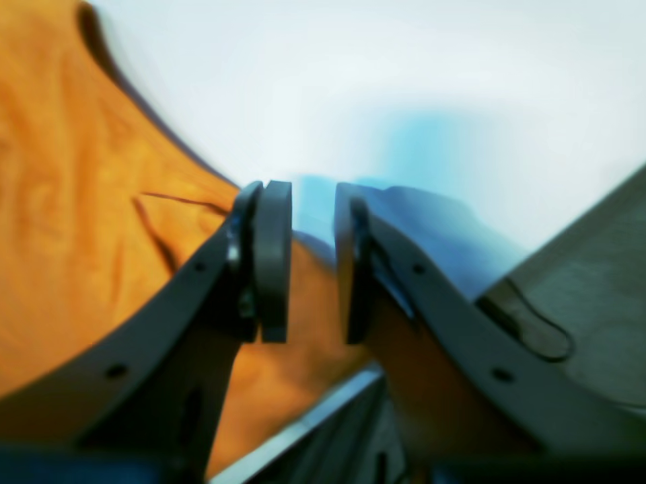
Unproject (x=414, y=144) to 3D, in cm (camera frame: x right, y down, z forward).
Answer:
(3.1, -3.3, 12.8)

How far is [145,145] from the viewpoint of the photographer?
16.8 cm

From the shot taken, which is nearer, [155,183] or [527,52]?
[527,52]

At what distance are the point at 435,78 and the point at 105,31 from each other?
0.15 m

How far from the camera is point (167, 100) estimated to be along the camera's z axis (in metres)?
0.16

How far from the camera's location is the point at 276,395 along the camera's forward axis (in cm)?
17.3

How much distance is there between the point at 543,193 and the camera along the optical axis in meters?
0.12

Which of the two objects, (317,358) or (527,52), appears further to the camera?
(317,358)

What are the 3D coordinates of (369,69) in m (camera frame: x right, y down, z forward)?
(0.016, -0.059, 0.127)

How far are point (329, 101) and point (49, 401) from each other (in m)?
0.12

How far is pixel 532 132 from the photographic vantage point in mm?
115

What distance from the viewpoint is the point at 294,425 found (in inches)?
6.83

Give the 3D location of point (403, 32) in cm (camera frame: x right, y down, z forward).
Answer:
(2.6, -6.8, 12.1)

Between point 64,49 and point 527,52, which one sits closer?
point 527,52

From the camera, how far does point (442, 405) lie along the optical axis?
0.211ft

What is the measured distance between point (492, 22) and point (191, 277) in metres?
0.11

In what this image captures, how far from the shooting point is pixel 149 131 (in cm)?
16.4

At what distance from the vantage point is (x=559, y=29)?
4.18 inches

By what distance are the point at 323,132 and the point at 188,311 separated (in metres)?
0.09

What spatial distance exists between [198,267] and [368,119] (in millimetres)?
82

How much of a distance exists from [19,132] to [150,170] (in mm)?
89
